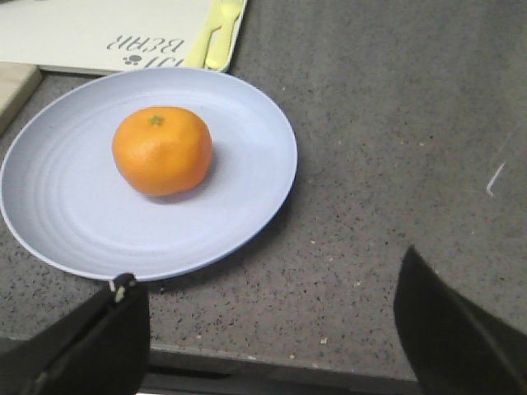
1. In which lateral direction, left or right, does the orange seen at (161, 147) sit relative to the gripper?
Left
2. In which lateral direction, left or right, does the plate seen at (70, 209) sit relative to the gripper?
Left
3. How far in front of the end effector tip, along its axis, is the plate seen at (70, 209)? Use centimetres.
19.8 cm
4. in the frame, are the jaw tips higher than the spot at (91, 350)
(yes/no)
Yes
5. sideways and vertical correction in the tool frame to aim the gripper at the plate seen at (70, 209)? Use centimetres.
15.5 cm to the left, then 5.9 cm down
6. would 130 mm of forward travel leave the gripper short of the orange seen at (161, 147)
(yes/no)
Yes
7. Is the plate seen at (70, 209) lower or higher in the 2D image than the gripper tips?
Higher
